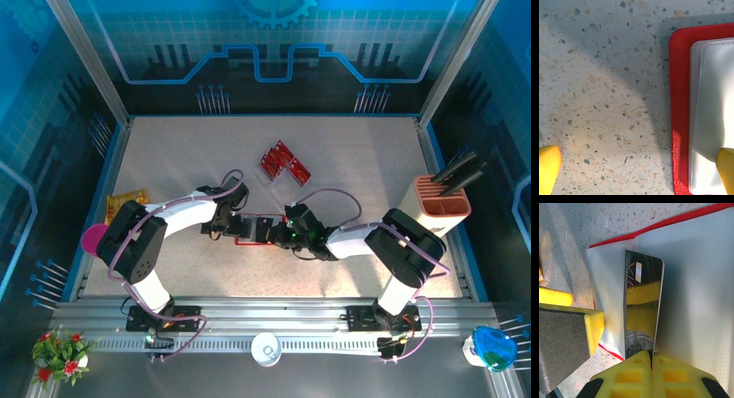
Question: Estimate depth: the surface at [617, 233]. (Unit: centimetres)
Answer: 14.1 cm.

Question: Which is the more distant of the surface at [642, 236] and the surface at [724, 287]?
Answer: The surface at [642, 236].

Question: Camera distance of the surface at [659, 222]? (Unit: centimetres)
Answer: 10.2 cm.

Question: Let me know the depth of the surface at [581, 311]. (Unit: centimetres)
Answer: 12.0 cm.

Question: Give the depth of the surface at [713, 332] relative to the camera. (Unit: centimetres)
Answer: 7.8 cm.

